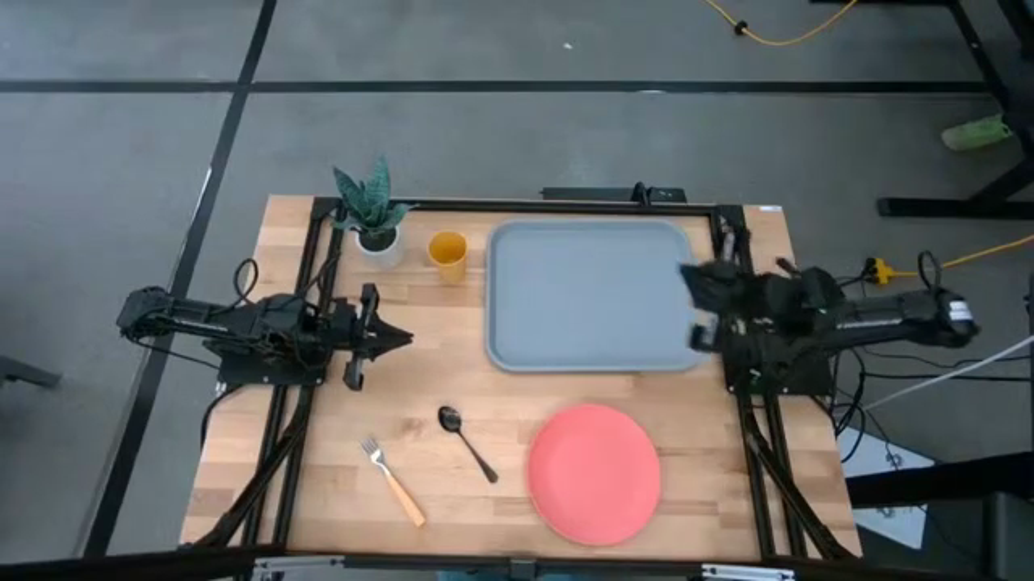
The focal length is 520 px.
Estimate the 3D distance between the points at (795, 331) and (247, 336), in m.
0.863
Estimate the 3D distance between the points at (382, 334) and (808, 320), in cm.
67.7
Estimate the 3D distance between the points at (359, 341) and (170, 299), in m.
0.330
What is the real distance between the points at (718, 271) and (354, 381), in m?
0.570
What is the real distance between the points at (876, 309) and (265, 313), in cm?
92.1
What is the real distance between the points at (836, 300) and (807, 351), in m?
0.231
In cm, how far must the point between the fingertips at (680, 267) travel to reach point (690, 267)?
1.3
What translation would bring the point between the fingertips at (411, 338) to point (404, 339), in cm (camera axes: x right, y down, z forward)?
-0.9, 0.2, -0.9
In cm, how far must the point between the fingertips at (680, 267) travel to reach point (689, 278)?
2.0
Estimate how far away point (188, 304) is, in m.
0.864
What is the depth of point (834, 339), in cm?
86.5
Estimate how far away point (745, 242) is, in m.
0.717
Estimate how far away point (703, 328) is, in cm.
74.4
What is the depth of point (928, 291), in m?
0.754
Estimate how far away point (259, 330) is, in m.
0.853
